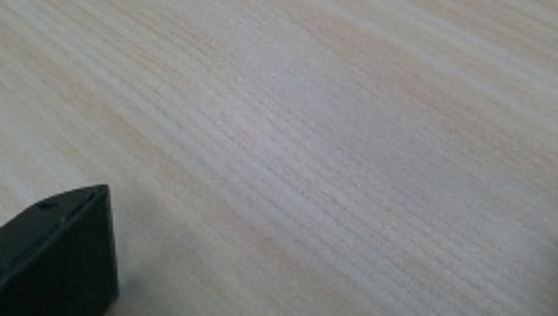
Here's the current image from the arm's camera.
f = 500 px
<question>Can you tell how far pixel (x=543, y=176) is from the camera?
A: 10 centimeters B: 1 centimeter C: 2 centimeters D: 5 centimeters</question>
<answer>A</answer>
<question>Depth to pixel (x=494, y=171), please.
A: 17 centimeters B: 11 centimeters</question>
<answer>B</answer>
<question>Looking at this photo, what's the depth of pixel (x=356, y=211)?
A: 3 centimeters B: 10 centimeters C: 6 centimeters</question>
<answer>B</answer>
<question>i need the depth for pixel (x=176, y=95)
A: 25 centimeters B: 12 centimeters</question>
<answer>B</answer>
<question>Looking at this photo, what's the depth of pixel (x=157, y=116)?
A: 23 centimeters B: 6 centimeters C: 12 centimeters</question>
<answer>C</answer>
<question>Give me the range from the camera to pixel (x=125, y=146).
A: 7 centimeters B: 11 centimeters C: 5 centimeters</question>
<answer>B</answer>
